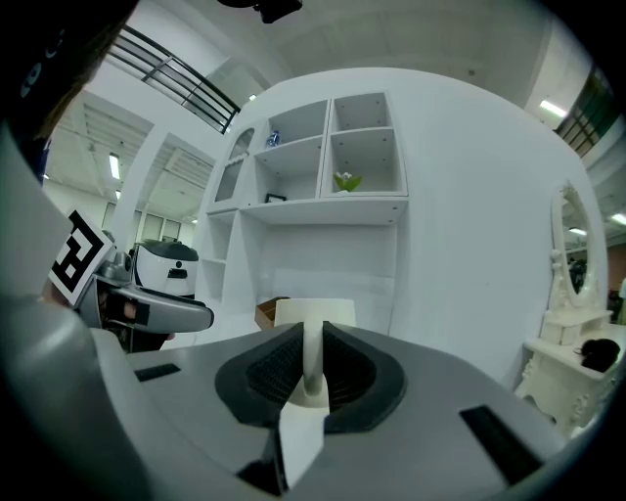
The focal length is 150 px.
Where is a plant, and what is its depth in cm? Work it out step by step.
Location: (346, 181)
Edges: (335, 182), (360, 182)
Size in pixels = 360 - 335 = 25 px
Real size ≈ 9.8 cm
Distance = focal length * real size / size in pixels = 150 * 9.8 / 25 = 58.8 cm
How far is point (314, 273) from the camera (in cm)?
72.4
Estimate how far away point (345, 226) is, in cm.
70.2
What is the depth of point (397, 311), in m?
0.438
